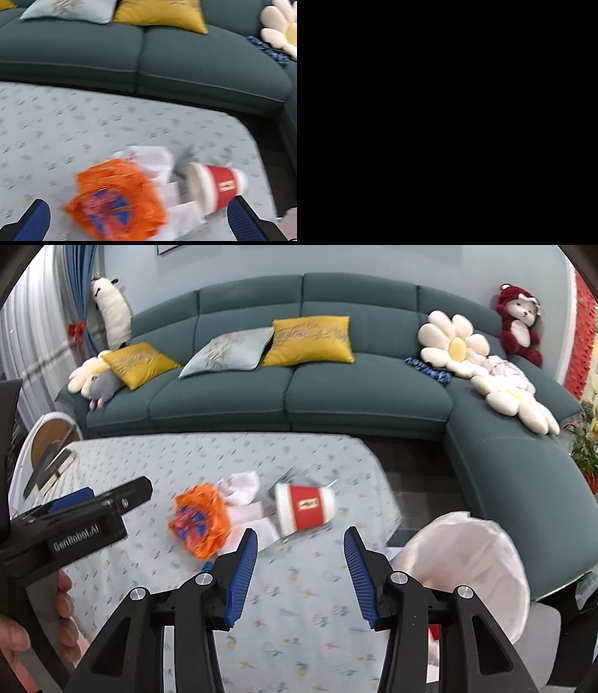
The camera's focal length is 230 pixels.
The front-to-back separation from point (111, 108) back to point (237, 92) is 425 mm.
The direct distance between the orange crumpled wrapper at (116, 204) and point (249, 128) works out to 1122 mm.
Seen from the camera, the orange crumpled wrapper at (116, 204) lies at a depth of 271 mm.
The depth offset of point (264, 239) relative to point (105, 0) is -867 mm.
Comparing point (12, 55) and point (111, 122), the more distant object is point (12, 55).
